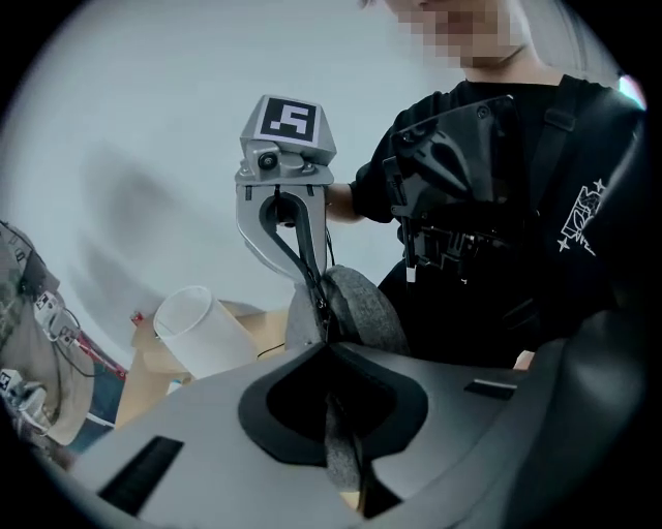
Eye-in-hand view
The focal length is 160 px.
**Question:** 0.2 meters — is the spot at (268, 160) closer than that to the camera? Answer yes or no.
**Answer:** Yes.

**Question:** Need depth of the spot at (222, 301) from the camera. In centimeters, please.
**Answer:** Close to 52.4 centimeters.

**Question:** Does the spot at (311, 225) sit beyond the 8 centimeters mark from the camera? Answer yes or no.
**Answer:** Yes.

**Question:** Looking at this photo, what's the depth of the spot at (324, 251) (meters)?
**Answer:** That's 0.134 meters.

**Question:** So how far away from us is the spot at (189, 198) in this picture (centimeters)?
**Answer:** 35.9 centimeters.

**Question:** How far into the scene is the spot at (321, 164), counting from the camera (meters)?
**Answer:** 0.146 meters or so.

